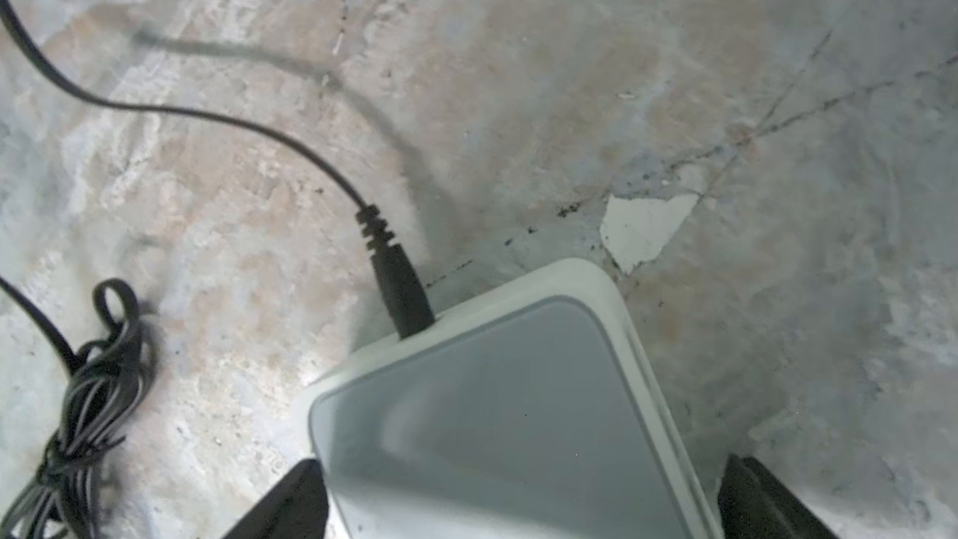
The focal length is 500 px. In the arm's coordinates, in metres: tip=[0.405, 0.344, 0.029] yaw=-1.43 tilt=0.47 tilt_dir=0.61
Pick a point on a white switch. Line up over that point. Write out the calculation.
White switch: pixel (507, 440)
Spot straight below the gripper: (518, 486)
Offset right in the picture: about -0.002 m
Offset up in the picture: about 0.009 m
Picture right, in the arm's axes = (cos(yaw), sin(yaw)) = (cos(-1.43), sin(-1.43)) = (0.140, -0.990)
Picture up, in the arm's axes = (-sin(yaw), cos(yaw)) = (0.990, 0.140)
Move = offset right * picture right + offset up * picture up = -0.002 * (0.140, -0.990) + 0.009 * (0.990, 0.140) = (0.009, 0.003) m
New position = tip + move = (0.405, 0.344) + (0.009, 0.003) = (0.414, 0.347) m
Distance to move = sqrt(0.009^2 + 0.003^2) = 0.009 m
Lined up to begin with (within 0.02 m)? 0.009 < 0.02, so yes
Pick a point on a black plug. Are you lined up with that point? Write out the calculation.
Black plug: pixel (401, 291)
Spot straight below the gripper: (518, 486)
Offset right in the picture: about -0.029 m
Offset up in the picture: about 0.030 m
Picture right, in the arm's axes = (cos(yaw), sin(yaw)) = (cos(-1.43), sin(-1.43)) = (0.140, -0.990)
Picture up, in the arm's axes = (-sin(yaw), cos(yaw)) = (0.990, 0.140)
Move = offset right * picture right + offset up * picture up = -0.029 * (0.140, -0.990) + 0.030 * (0.990, 0.140) = (0.026, 0.033) m
New position = tip + move = (0.405, 0.344) + (0.026, 0.033) = (0.431, 0.377) m
Distance to move = sqrt(0.026^2 + 0.033^2) = 0.042 m
Lined up (within 0.02 m)? 0.042 >= 0.02, so no
